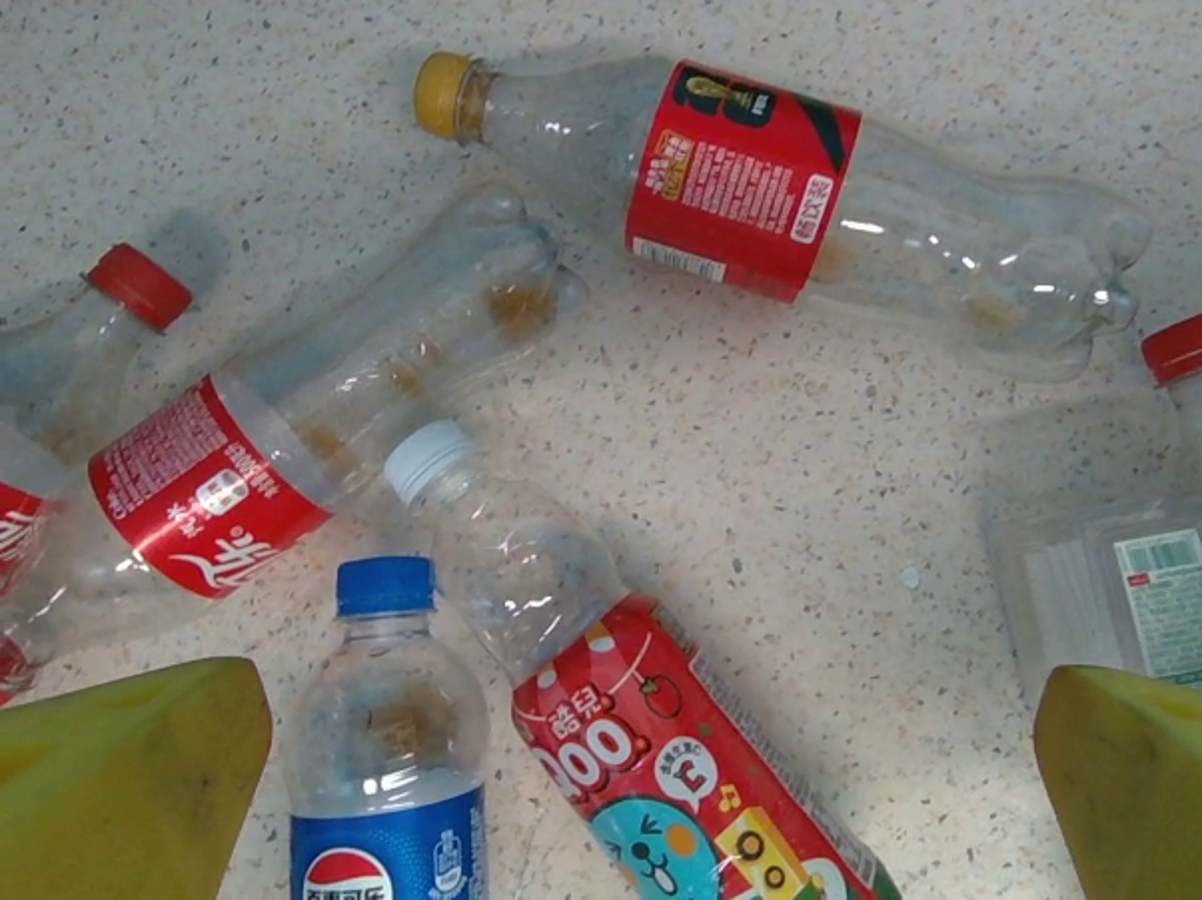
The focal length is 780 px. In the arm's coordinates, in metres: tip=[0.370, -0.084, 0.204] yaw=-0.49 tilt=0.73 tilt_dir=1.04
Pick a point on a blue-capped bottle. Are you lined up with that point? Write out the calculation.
Blue-capped bottle: pixel (388, 731)
Where the gripper would land if lowered straight down: (636, 660)
Gap right in the picture ≈ -0.072 m
Gap up in the picture ≈ -0.020 m
Picture right, in the arm's axes = (cos(yaw), sin(yaw)) = (cos(-0.49), sin(-0.49)) = (0.882, -0.471)
Picture up, in the arm's axes = (-sin(yaw), cos(yaw)) = (0.471, 0.882)
Move = gap right × picture right + gap up × picture up = -0.072 × (0.882, -0.471) + (-0.020) × (0.471, 0.882) = (-0.073, 0.016) m
New position = tip + move = (0.370, -0.084) + (-0.073, 0.016) = (0.297, -0.068) m
Length of the move = √((-0.073)² + 0.016²) = 0.075 m
Lined up (within 0.02 m)? 0.075 ≥ 0.02, so no
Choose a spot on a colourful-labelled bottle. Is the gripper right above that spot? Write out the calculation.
Colourful-labelled bottle: pixel (675, 781)
Where the gripper would land if lowered straight down: (636, 660)
Gap right in the picture ≈ 0.010 m
Gap up in the picture ≈ -0.032 m
Picture right, in the arm's axes = (cos(yaw), sin(yaw)) = (cos(-0.49), sin(-0.49)) = (0.882, -0.471)
Picture up, in the arm's axes = (-sin(yaw), cos(yaw)) = (0.471, 0.882)
Move = gap right × picture right + gap up × picture up = 0.010 × (0.882, -0.471) + (-0.032) × (0.471, 0.882) = (-0.006, -0.033) m
New position = tip + move = (0.370, -0.084) + (-0.006, -0.033) = (0.364, -0.117) m
Length of the move = √((-0.006)² + (-0.033)²) = 0.034 m
Lined up (within 0.02 m)? 0.034 ≥ 0.02, so no
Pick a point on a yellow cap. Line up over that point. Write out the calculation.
Yellow cap: pixel (442, 76)
Where the gripper would land if lowered straight down: (636, 660)
Gap right in the picture ≈ -0.070 m
Gap up in the picture ≈ 0.199 m
Picture right, in the arm's axes = (cos(yaw), sin(yaw)) = (cos(-0.49), sin(-0.49)) = (0.882, -0.471)
Picture up, in the arm's axes = (-sin(yaw), cos(yaw)) = (0.471, 0.882)
Move = gap right × picture right + gap up × picture up = -0.070 × (0.882, -0.471) + 0.199 × (0.471, 0.882) = (0.032, 0.208) m
New position = tip + move = (0.370, -0.084) + (0.032, 0.208) = (0.402, 0.124) m
Length of the move = √(0.032² + 0.208²) = 0.210 m
Lined up to begin with (within 0.02 m)? 0.210 ≥ 0.02, so no
